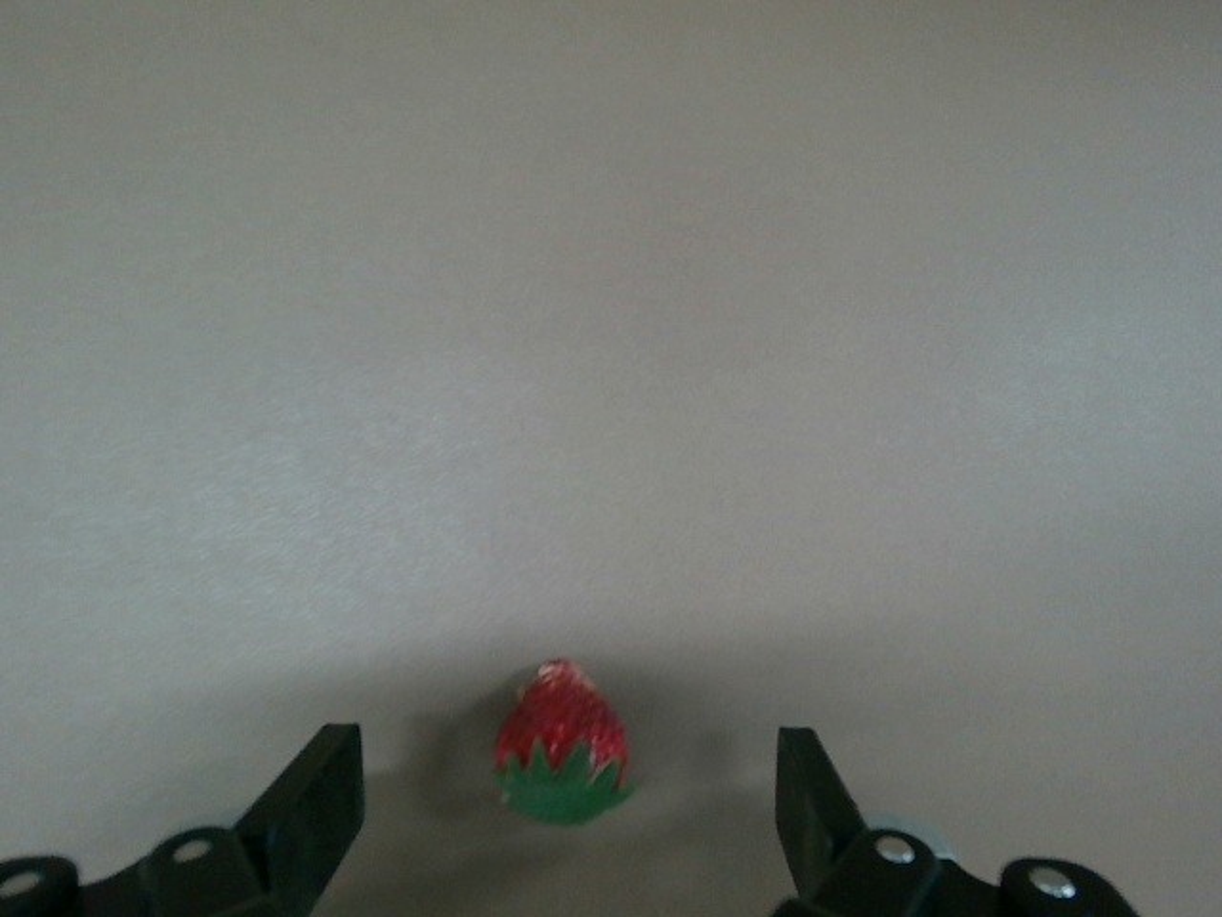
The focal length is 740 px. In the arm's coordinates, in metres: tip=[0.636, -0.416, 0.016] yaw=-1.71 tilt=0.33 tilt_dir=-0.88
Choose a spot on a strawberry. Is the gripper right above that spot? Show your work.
Strawberry: at (562, 746)
Where the gripper would land: (570, 746)
Gap right in the picture ≈ -0.002 m
Gap up in the picture ≈ 0.001 m
Picture right, in the arm's axes = (cos(yaw), sin(yaw)) = (cos(-1.71), sin(-1.71)) = (-0.139, -0.990)
Picture up, in the arm's axes = (-sin(yaw), cos(yaw)) = (0.990, -0.139)
Move = gap right × picture right + gap up × picture up = -0.002 × (-0.139, -0.990) + 0.001 × (0.990, -0.139) = (0.001, 0.002) m
New position = tip + move = (0.636, -0.416) + (0.001, 0.002) = (0.637, -0.414) m
Distance to move = √(0.001² + 0.002²) = 0.002 m
Lined up (within 0.02 m)? 0.002 < 0.02, so yes
